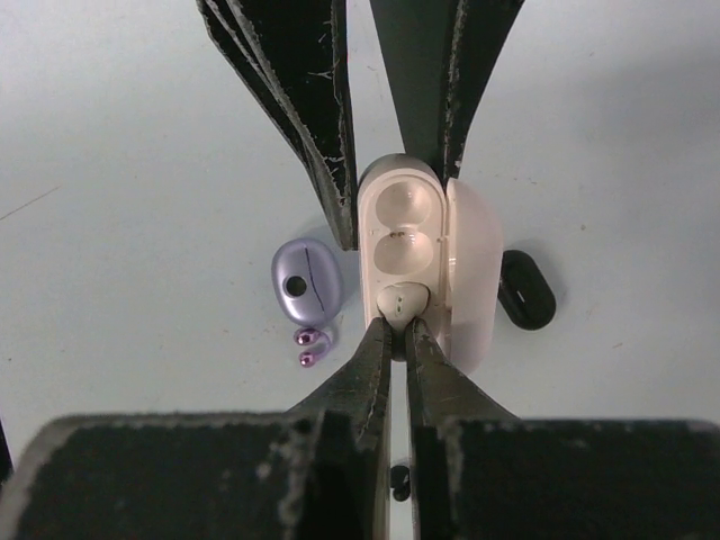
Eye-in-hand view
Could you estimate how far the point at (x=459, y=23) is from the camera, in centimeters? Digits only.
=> 10.1
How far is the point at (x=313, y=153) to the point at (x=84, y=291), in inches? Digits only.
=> 11.8
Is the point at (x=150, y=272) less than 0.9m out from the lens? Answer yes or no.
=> Yes.
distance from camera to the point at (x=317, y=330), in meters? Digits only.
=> 0.364
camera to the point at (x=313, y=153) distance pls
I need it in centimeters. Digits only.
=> 12.0
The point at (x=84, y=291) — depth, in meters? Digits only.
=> 0.356
